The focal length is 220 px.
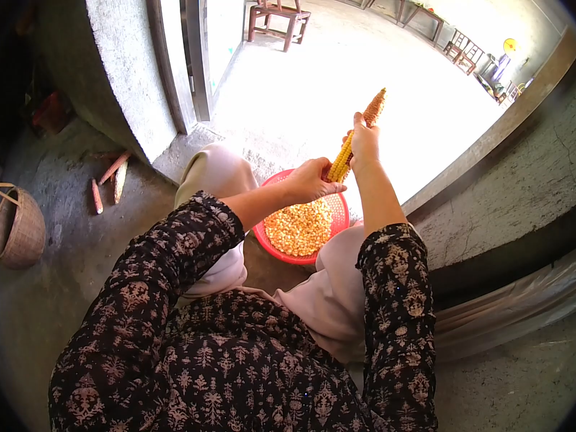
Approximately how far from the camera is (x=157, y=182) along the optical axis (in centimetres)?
85.1

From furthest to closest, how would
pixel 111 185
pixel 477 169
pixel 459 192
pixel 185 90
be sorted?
pixel 111 185 > pixel 185 90 > pixel 459 192 > pixel 477 169

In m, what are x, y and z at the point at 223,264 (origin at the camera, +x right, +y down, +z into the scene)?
(-0.114, 0.084, 0.373)

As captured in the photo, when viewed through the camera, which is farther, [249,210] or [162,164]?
[162,164]

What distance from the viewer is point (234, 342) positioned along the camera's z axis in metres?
0.22

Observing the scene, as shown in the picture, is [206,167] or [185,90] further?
[185,90]

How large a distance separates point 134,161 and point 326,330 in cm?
105.2

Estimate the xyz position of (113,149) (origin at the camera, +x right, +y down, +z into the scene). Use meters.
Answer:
(-0.968, -0.367, 0.905)

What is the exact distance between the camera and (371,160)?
303 mm

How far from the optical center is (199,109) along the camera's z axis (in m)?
0.82

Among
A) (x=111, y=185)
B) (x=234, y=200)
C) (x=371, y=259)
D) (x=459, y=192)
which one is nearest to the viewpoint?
(x=371, y=259)

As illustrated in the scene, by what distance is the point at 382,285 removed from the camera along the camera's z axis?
0.25 m

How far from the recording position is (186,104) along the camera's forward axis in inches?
28.77

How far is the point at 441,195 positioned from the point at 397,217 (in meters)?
0.31

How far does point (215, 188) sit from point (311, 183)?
5.95 inches

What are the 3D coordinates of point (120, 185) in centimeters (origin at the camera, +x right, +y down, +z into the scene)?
(-76.1, -14.0, 78.7)

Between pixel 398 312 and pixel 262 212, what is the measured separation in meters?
0.23

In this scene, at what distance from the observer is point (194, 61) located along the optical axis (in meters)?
0.59

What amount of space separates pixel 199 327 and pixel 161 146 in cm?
81.8

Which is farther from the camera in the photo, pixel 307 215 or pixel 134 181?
pixel 134 181

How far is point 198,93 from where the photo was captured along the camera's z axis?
0.73 m

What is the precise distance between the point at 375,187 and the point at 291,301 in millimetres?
261

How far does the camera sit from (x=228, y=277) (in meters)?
0.39
